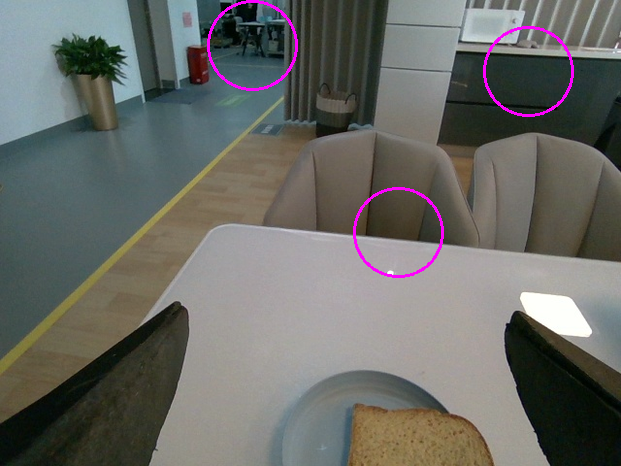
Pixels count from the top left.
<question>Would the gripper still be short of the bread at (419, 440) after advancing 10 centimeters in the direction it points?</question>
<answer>yes</answer>
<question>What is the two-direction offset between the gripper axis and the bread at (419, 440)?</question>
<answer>right: 10.5 centimeters; down: 31.0 centimeters</answer>
